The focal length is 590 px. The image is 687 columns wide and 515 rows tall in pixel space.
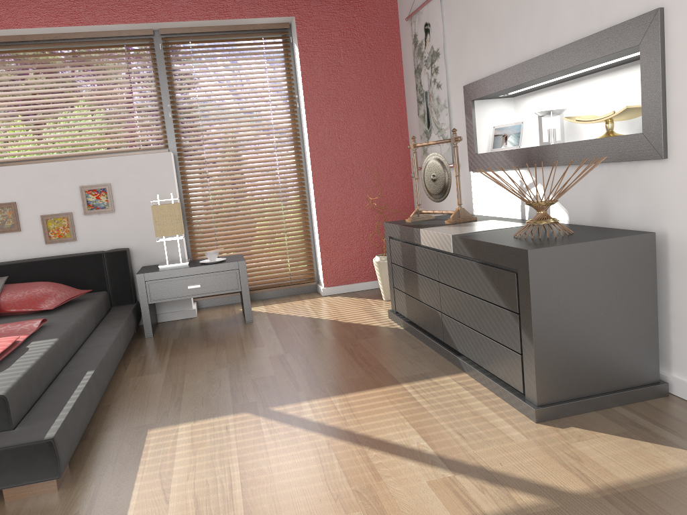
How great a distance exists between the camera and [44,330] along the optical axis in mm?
2939

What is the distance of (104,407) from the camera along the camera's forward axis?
2.66m

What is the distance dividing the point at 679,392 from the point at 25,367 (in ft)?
8.03

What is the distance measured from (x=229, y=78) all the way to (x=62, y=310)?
2.12 m

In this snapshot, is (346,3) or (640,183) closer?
(640,183)

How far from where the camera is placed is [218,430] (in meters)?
2.28

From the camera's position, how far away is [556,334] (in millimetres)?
2066

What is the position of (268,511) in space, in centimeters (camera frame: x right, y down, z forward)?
(-21, 72, 169)

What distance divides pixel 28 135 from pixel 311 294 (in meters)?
2.38

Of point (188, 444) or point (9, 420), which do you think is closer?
point (9, 420)

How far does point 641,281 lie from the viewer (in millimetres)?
2120

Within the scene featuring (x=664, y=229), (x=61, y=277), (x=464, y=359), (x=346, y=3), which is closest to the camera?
(x=664, y=229)

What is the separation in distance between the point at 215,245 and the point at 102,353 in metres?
1.89

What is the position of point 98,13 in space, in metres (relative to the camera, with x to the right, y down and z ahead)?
(-1.68, -1.68, 4.08)

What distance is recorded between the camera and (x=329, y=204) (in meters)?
4.59

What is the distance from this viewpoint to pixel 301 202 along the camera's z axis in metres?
4.71

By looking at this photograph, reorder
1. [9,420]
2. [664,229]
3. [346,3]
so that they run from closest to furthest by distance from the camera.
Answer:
[9,420], [664,229], [346,3]

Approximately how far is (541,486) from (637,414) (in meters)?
0.61

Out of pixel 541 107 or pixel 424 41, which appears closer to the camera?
pixel 541 107

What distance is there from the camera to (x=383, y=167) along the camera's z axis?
4648 millimetres

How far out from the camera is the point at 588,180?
8.35 feet

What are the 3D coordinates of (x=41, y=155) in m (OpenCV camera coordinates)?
(-2.17, -0.73, 4.27)

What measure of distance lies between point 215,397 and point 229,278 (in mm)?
1403
